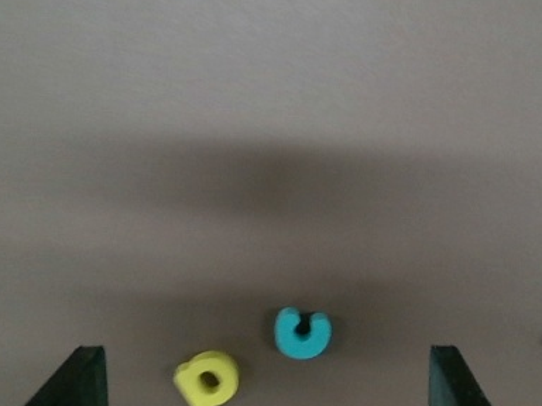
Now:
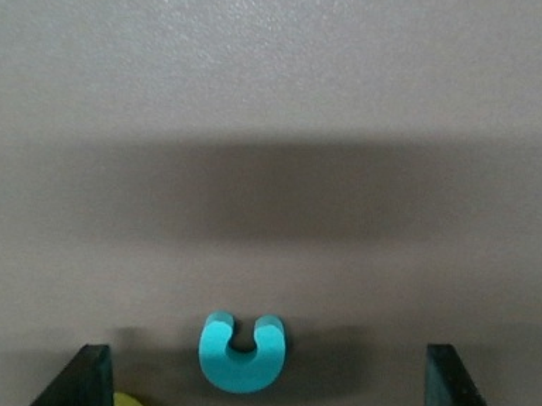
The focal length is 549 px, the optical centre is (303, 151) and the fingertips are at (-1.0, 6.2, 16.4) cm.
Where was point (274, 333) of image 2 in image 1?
[323, 324]
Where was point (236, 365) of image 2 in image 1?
[298, 341]
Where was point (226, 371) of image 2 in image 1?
[292, 344]
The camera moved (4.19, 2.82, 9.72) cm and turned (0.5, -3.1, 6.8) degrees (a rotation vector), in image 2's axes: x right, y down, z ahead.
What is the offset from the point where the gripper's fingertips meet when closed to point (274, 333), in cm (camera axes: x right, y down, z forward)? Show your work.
Match in image 1: (323, 324)
Lens distortion: small
With the camera's turn undone = (323, 324) rotated by (-0.5, 3.1, -6.8) degrees = (374, 325)
Parallax in x = 374 - 274 = 100 px
Pixels from centre = 374 - 303 = 71 px
Depth = (focal length * move right - pixels from centre * move ahead) / parallax = (549 * 4.19 - 71 * 9.72) / 100 = (2300.31 - 690.12) / 100 = 1610.19 / 100 = 16.1 cm
Right of the camera = (x - centre x) * depth / focal length = (274 - 303) * 16.1 / 549 = -0.9 cm
Down from the camera = (y - centre y) * depth / focal length = (333 - 151) * 16.1 / 549 = 5.3 cm
Offset = (right, down, depth) - fingertips = (-0.9, 5.3, 16.1) - (-1.0, 6.2, 16.4) = (0.1, -0.9, -0.3) cm
If I closed now, would that point be between the fingertips? yes
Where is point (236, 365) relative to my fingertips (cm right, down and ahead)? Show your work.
Match in image 1: (298, 341)
Lens distortion: small
With the camera's turn undone = (298, 341) rotated by (-0.5, 3.1, -6.8) degrees = (351, 344)
Parallax in x = 351 - 236 = 115 px
Pixels from centre = 351 - 303 = 48 px
Depth = (focal length * move right - pixels from centre * move ahead) / parallax = (549 * 4.19 - 48 * 9.72) / 115 = (2300.31 - 466.56) / 115 = 1833.75 / 115 = 15.9 cm
Right of the camera = (x - centre x) * depth / focal length = (236 - 303) * 15.9 / 549 = -1.9 cm
Down from the camera = (y - centre y) * depth / focal length = (365 - 151) * 15.9 / 549 = 6.2 cm
Offset = (right, down, depth) - fingertips = (-1.9, 6.2, 15.9) - (-1.0, 6.2, 16.4) = (-0.9, 0.0, -0.5) cm
If I closed now, would that point be between the fingertips? yes
